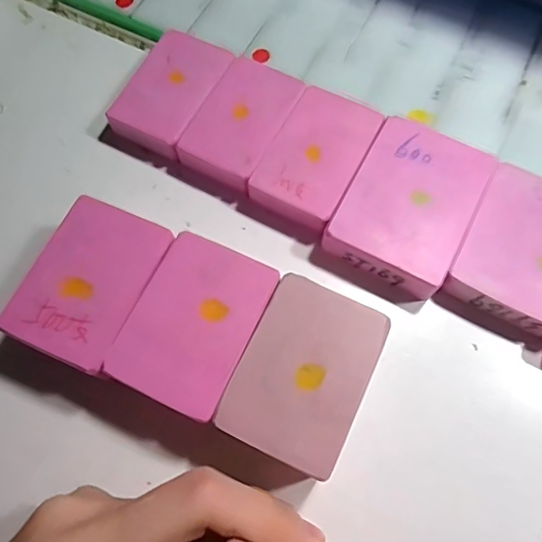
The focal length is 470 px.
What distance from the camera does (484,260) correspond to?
0.696 ft

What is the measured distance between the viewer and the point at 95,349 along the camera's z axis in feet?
0.61

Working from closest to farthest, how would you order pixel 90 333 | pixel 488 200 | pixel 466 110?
pixel 90 333 < pixel 488 200 < pixel 466 110

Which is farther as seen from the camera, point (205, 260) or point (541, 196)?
point (541, 196)

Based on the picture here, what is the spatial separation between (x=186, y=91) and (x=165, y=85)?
0.01 meters

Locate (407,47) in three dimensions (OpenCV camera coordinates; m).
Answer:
(0.079, -0.130, 0.271)

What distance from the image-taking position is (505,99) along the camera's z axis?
0.26 metres

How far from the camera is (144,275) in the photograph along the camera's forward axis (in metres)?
0.20

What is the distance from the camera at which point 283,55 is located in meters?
0.27

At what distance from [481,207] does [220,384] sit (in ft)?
0.47

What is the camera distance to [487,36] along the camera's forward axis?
0.895 feet

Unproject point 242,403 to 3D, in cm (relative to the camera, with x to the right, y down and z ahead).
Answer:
(-1.1, 5.1, 17.9)

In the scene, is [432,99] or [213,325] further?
[432,99]

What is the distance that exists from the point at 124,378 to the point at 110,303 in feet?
0.10

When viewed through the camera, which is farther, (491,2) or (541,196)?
(491,2)

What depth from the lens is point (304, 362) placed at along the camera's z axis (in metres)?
0.18

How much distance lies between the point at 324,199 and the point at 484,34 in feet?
0.50

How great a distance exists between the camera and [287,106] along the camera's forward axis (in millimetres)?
243

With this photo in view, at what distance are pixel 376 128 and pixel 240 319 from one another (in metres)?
0.12

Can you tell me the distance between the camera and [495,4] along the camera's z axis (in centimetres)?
28.4

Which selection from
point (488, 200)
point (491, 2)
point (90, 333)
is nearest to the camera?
point (90, 333)

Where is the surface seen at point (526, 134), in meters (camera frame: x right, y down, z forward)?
(0.137, -0.073, 0.250)

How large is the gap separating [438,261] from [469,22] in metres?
0.16
